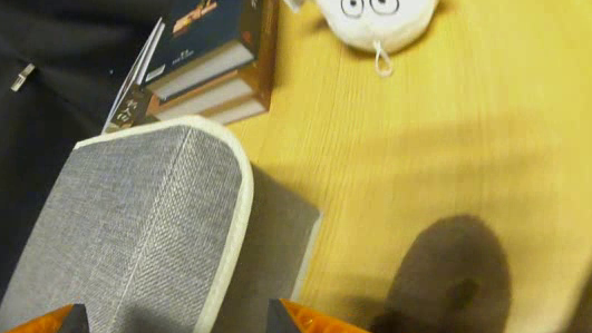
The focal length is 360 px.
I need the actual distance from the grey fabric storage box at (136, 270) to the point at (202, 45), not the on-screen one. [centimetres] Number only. 31.6
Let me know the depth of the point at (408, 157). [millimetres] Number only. 326
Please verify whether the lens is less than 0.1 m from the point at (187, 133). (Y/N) N
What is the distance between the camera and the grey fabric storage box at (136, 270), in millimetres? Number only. 175
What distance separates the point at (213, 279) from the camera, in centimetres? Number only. 18.9
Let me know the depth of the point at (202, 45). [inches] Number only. 15.5
